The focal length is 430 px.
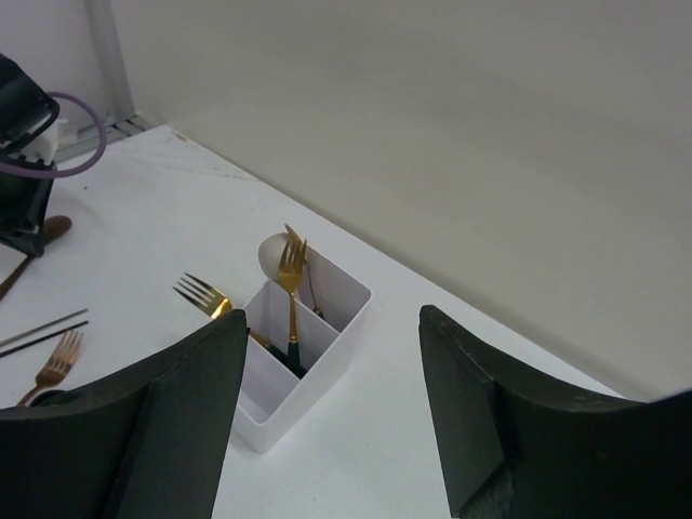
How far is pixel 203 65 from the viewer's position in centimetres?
65.6

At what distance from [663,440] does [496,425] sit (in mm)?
35

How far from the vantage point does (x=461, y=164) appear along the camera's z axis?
19.79 inches

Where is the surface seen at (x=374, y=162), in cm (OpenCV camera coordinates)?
(3.5, -13.3, 57.2)

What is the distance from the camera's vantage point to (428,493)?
415 millimetres

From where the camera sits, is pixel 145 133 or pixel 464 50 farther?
pixel 145 133

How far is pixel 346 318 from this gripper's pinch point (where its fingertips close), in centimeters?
30.2

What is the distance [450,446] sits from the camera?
4.22 inches

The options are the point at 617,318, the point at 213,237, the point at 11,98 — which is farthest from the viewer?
the point at 213,237

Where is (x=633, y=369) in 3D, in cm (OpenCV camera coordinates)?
(35.2, 13.2, 52.2)

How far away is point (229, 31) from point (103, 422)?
64.4cm

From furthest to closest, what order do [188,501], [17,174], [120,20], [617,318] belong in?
[120,20]
[617,318]
[17,174]
[188,501]

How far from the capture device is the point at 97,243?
22.52 inches

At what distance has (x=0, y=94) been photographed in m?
0.385

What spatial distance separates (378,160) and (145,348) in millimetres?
366

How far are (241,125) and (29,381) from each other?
0.450 m

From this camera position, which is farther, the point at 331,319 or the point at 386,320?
the point at 386,320

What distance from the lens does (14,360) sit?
17.46 inches

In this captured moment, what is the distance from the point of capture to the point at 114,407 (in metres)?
0.067

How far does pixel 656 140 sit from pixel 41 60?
88.2cm

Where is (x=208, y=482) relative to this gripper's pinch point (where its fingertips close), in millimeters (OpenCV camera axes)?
(-30, 36, -43)

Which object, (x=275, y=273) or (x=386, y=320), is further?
(x=386, y=320)

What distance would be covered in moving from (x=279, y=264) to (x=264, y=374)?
111 mm

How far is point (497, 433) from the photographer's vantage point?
7.1 centimetres

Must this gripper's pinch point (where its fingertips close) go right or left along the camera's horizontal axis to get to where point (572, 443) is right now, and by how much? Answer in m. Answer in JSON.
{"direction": "right", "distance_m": 0.031}

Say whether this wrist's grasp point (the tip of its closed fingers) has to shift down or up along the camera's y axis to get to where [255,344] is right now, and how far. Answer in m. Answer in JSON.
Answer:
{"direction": "down", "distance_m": 0.057}

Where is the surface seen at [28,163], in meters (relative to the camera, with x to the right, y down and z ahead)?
(-0.346, -0.107, 0.458)
